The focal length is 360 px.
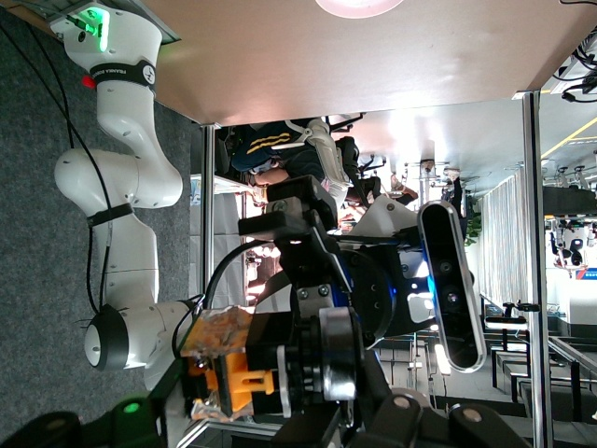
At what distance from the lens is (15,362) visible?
2.592 feet

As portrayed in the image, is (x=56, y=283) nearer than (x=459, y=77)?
Yes

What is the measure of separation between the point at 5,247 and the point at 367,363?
918 mm

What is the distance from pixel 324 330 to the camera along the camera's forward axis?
0.135 m

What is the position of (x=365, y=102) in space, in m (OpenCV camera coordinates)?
(0.221, -0.438, 1.257)

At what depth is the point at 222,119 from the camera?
141.1 centimetres

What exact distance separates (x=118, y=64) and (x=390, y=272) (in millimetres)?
719

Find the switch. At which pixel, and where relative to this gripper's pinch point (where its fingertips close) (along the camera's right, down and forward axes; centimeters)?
(229, 366), offset (-1.5, -1.4, -3.9)

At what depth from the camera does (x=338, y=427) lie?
0.138 meters

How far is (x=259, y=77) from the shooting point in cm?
105.4

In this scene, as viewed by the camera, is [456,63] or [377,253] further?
[456,63]

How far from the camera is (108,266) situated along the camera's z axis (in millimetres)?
619

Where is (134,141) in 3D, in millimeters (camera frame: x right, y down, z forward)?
(-349, -181, 751)

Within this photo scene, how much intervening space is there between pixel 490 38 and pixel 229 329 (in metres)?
1.014

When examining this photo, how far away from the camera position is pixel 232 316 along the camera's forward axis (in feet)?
0.476

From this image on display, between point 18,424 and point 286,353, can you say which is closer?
point 286,353

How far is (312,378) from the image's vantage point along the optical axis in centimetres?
13.0

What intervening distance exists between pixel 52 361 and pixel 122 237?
488 millimetres
